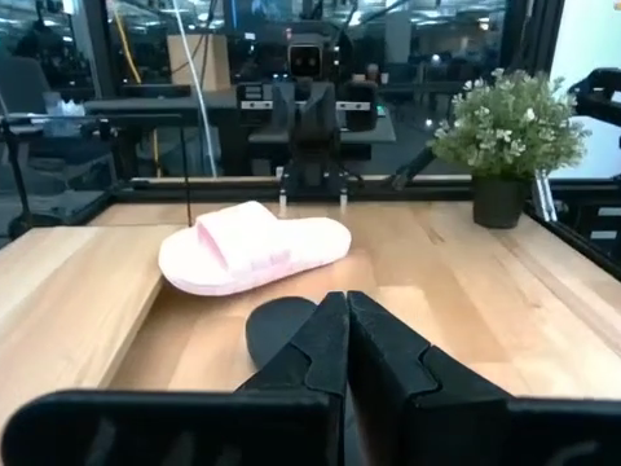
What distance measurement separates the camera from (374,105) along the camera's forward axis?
1.827ft

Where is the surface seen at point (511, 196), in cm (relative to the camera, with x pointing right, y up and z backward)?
(29.4, 5.4, -61.4)

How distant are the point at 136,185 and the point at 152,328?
494 millimetres

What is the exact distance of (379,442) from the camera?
0.072m

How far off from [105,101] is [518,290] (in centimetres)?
112.6

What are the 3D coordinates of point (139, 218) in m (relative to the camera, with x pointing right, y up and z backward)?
(-0.291, 0.025, -0.708)

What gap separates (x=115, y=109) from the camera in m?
1.118

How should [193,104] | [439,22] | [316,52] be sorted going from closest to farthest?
1. [316,52]
2. [193,104]
3. [439,22]

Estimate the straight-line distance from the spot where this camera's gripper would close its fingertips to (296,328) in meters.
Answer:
0.254

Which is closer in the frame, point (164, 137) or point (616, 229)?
point (616, 229)

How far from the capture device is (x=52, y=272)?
426mm

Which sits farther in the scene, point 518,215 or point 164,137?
point 164,137

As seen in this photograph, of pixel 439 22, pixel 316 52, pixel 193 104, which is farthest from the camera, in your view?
pixel 439 22

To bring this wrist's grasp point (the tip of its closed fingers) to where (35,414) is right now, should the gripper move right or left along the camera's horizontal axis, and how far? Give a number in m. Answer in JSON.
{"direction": "left", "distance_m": 0.032}

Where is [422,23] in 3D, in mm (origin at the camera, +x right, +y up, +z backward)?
(733, 1371, -2753)

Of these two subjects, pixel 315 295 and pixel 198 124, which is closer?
pixel 315 295

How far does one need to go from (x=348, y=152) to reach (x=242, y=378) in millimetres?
803

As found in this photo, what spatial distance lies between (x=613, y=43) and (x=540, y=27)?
2655 mm

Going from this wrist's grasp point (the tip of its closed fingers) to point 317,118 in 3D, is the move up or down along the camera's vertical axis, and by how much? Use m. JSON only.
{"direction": "up", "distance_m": 0.167}

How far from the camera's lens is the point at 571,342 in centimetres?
38.4

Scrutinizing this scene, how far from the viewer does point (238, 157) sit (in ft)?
3.682

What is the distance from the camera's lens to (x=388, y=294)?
47.1 cm

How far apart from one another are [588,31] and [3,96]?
385.1cm

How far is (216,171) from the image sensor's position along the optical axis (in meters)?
1.147

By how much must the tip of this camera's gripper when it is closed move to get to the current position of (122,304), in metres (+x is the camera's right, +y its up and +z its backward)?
(-0.175, -0.043, -0.257)

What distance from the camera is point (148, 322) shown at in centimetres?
41.9

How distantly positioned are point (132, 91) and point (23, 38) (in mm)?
2645
